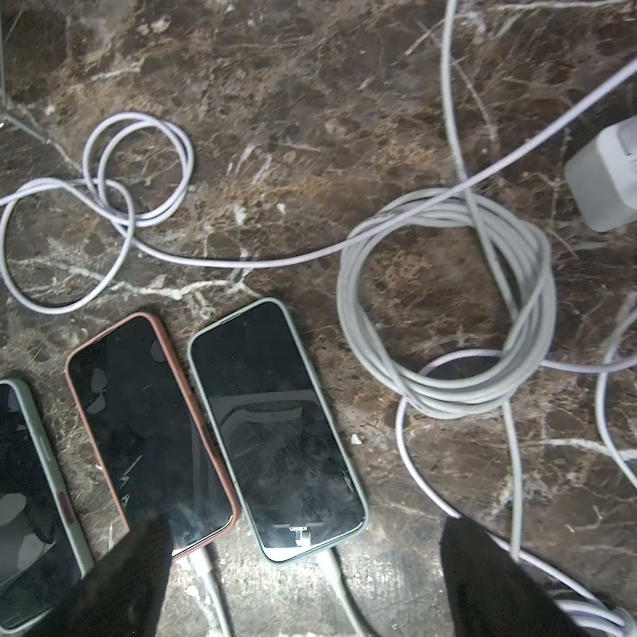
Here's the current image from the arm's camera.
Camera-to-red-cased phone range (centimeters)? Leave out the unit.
24.0

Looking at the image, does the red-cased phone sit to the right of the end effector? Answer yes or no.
no

